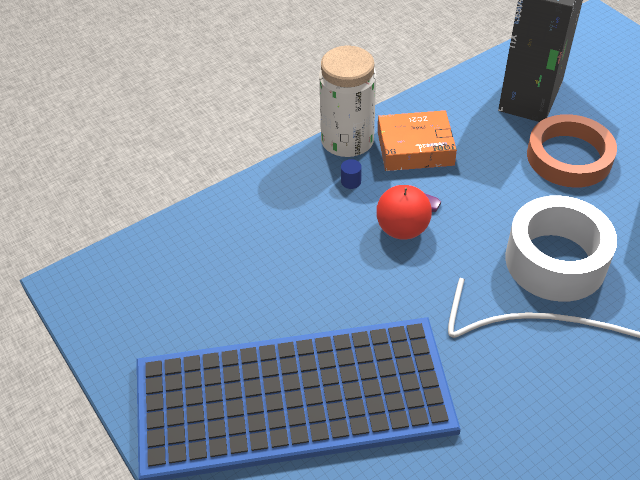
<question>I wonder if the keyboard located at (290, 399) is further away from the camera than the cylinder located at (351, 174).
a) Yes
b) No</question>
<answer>b</answer>
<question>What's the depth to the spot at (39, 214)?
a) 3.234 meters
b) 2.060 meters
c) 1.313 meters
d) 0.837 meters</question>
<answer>b</answer>
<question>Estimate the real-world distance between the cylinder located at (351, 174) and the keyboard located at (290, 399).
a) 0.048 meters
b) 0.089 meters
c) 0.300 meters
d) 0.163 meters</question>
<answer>c</answer>
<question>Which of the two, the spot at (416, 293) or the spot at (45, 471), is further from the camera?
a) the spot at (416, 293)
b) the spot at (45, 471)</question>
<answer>b</answer>
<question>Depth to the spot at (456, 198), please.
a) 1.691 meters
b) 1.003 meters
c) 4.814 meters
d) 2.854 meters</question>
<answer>b</answer>
